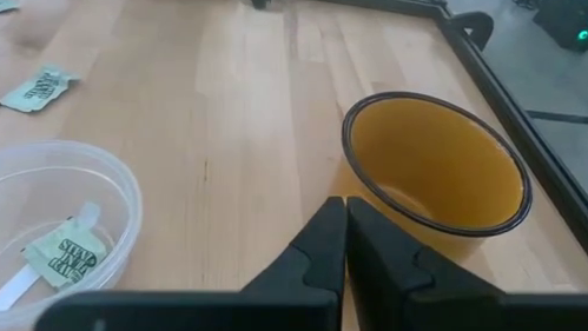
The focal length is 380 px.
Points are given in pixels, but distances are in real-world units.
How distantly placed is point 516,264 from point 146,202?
0.927 feet

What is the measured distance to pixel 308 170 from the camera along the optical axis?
31.8 centimetres

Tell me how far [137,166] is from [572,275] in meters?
0.35

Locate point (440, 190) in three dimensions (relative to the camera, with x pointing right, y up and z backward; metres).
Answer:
(0.107, -0.018, -0.274)

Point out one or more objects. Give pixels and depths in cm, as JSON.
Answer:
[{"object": "orange translucent cup", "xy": [435, 171], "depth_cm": 27.2}]

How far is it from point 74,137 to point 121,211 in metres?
0.11

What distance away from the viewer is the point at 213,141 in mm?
321

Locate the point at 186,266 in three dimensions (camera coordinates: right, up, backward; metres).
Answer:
(-0.067, -0.064, -0.243)

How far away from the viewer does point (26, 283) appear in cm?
21.7

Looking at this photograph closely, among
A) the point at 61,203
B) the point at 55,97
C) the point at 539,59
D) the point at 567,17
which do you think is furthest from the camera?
the point at 567,17

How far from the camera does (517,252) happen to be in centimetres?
29.8

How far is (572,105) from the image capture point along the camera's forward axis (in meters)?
2.38

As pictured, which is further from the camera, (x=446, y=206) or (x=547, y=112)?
(x=547, y=112)

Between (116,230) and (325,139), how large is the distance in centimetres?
18.9

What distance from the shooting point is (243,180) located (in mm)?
299

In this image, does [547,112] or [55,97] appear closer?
[55,97]

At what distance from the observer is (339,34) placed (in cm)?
49.3

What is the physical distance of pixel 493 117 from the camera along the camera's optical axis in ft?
1.40
